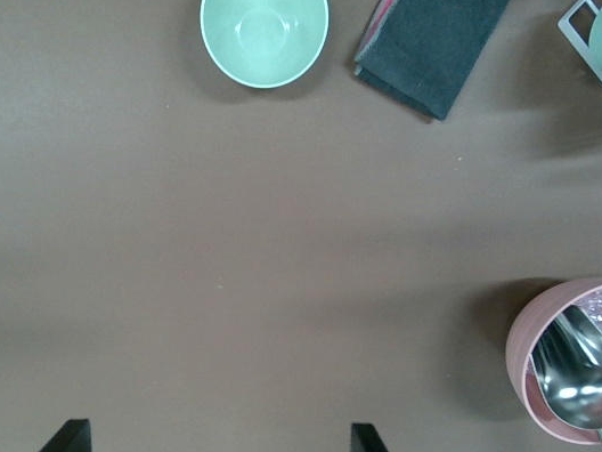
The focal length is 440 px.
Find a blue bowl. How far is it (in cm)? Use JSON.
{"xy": [265, 41], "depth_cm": 45.7}
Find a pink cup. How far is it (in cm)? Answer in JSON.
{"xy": [543, 309], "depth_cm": 48.7}
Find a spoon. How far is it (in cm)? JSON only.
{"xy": [574, 356], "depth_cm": 51.0}
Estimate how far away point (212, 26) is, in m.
0.437
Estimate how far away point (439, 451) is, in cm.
61.2
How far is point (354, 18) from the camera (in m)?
0.462
